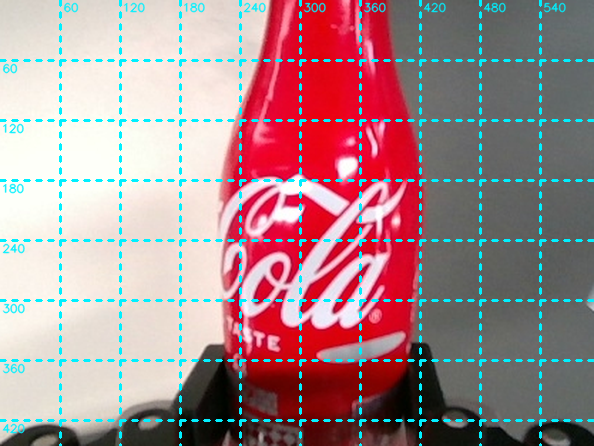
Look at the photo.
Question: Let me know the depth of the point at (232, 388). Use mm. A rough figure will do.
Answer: Approx. 138 millimeters

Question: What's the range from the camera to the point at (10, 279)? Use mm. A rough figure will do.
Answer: Approx. 329 millimeters

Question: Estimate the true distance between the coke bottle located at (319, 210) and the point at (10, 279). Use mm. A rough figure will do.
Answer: Approx. 275 millimeters

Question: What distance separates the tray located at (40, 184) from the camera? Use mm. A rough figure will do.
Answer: Approx. 318 millimeters

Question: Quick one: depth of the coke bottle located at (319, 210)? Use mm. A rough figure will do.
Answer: Approx. 114 millimeters

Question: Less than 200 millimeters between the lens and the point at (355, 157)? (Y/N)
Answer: Y

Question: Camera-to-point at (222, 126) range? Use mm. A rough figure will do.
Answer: Approx. 303 millimeters

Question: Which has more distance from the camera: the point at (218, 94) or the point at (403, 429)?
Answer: The point at (218, 94)

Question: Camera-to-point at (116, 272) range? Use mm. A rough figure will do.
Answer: Approx. 325 millimeters

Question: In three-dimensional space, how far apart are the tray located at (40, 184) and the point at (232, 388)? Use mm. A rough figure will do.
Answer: Approx. 228 millimeters

